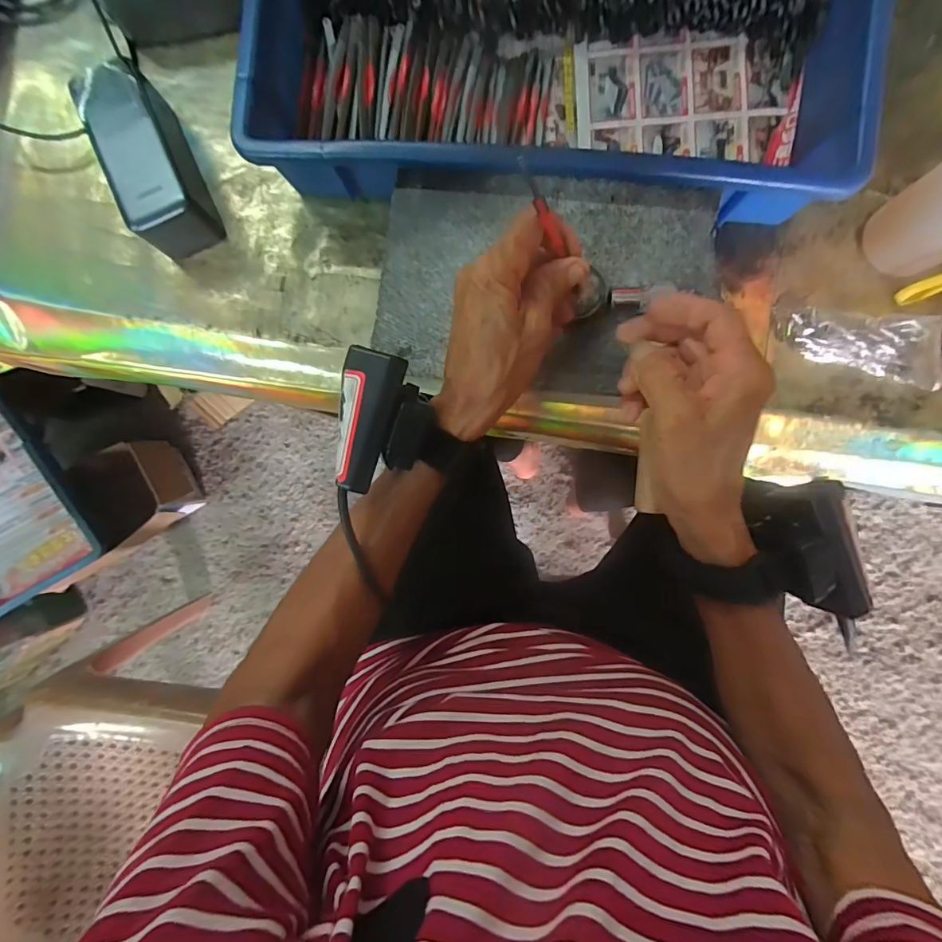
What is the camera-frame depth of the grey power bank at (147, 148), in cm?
36.4
